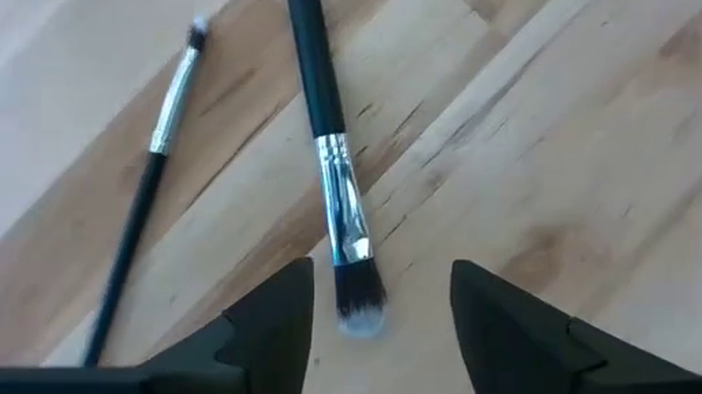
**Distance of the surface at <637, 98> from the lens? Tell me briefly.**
The range from the camera to the surface at <637, 98> is 170 millimetres.

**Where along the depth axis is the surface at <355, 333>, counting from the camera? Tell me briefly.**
In camera coordinates, the surface at <355, 333> has a depth of 167 millimetres.

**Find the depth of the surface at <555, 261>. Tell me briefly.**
The surface at <555, 261> lies at roughly 168 millimetres from the camera.

